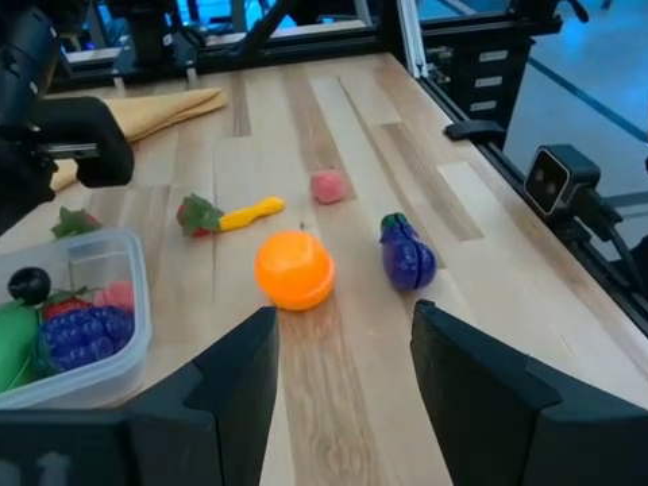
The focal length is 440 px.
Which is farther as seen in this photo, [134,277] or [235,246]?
[235,246]

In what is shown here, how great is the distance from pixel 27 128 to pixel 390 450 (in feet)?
0.906

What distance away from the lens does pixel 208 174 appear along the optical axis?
44.7cm

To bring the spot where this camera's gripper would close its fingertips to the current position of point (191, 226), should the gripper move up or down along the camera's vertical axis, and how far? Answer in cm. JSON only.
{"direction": "up", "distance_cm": 3.4}

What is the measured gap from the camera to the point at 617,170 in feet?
6.043

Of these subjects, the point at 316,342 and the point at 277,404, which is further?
the point at 316,342

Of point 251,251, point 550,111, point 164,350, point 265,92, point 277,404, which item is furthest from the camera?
point 550,111

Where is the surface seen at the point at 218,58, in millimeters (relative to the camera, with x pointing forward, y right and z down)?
(651, -160, -277)

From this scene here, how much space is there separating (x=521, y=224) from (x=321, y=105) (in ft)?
0.975

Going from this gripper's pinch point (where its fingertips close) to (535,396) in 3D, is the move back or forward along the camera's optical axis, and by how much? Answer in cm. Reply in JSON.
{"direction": "back", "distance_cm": 4.7}

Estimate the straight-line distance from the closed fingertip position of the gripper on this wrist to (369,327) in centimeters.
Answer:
19.4

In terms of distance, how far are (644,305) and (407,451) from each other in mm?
198

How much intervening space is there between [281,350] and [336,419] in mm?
59

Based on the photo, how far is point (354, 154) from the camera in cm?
46.7

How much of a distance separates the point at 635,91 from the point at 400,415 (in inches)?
109.10

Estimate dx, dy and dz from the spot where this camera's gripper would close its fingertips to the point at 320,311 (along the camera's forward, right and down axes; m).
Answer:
(0.199, -0.007, 0.028)

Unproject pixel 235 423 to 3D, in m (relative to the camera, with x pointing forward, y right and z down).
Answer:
(0.066, -0.014, 0.027)

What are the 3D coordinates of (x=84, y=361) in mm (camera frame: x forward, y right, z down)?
(236, -134, 66)

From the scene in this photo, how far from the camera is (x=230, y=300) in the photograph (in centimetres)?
31.9

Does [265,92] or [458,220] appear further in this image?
[265,92]

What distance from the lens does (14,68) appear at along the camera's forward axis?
0.262 meters

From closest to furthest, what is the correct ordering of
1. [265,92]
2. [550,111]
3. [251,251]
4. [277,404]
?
[277,404] < [251,251] < [265,92] < [550,111]

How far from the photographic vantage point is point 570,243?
354 mm

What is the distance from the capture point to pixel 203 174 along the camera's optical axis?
0.447 meters

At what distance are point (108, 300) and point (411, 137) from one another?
1.156ft

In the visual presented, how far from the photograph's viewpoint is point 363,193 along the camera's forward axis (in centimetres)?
41.4

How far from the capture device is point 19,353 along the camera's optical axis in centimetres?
24.2
